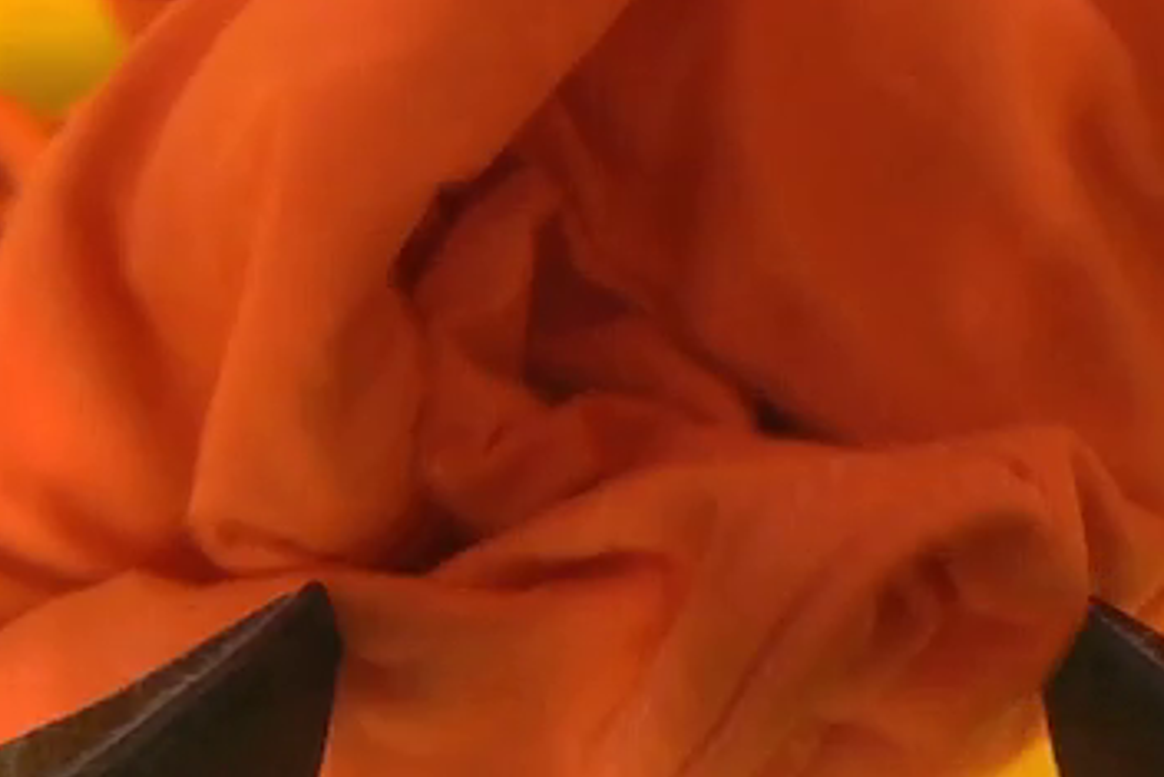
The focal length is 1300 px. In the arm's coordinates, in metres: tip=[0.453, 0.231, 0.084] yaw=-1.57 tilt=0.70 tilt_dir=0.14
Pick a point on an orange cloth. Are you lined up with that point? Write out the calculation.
Orange cloth: at (782, 183)
Where the gripper would land if it went straight down: (682, 629)
Gap right in the image ≈ 0.012 m
Gap up in the image ≈ 0.051 m
Image right, in the arm's axes = (cos(yaw), sin(yaw)) = (cos(-1.57), sin(-1.57)) = (0.001, -1.000)
Image up, in the arm's axes = (-sin(yaw), cos(yaw)) = (1.000, 0.001)
Move = gap right × image right + gap up × image up = 0.012 × (0.001, -1.000) + 0.051 × (1.000, 0.001) = (0.051, -0.012) m
Target = tip + move = (0.453, 0.231) + (0.051, -0.012) = (0.504, 0.219) m
Length of the move = √(0.051² + (-0.012)²) = 0.052 m
Lined up (within 0.02 m)? 0.052 ≥ 0.02, so no
